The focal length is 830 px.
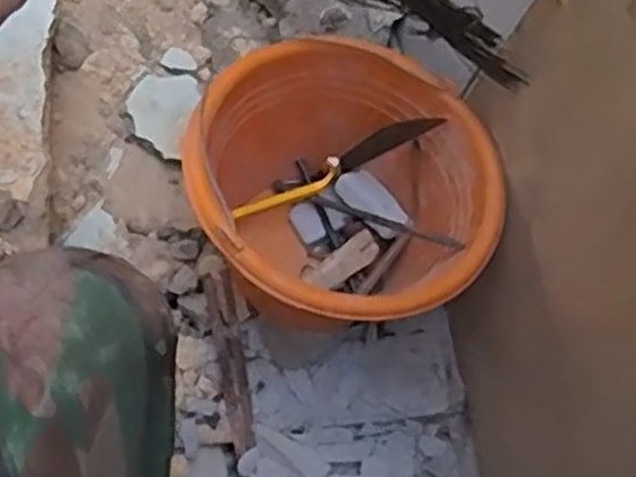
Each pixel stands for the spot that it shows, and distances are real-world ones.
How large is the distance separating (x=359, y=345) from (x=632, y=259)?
1.087 feet

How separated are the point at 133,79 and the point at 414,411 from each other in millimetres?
434

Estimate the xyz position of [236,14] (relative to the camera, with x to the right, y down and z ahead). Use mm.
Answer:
(-89, -246, 897)

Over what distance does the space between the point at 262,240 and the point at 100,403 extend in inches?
14.74

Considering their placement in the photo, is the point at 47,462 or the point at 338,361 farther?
the point at 338,361

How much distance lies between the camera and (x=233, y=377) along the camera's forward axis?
0.800 m

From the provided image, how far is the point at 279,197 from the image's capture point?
0.798m

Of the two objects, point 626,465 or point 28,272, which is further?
point 626,465

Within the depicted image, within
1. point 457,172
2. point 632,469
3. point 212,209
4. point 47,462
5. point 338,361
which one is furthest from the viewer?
point 338,361

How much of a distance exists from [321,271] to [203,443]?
0.200 m

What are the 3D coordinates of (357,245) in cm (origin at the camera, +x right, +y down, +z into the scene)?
(3.5, 0.6, 78.1)

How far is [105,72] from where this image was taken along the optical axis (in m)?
0.829

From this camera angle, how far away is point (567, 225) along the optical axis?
2.059ft

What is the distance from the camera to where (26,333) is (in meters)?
0.450

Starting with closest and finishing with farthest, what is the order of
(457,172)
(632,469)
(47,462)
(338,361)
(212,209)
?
(47,462) < (632,469) < (212,209) < (457,172) < (338,361)

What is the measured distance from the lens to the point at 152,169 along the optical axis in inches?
32.18

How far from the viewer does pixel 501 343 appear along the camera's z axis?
2.497 feet

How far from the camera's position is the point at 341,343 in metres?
0.824

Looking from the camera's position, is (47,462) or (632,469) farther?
(632,469)

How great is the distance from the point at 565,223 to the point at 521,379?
0.541ft

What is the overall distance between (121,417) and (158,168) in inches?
15.54

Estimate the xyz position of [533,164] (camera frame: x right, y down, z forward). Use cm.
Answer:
(16.3, -5.8, 66.5)

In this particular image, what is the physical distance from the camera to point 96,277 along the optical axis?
48.6 cm
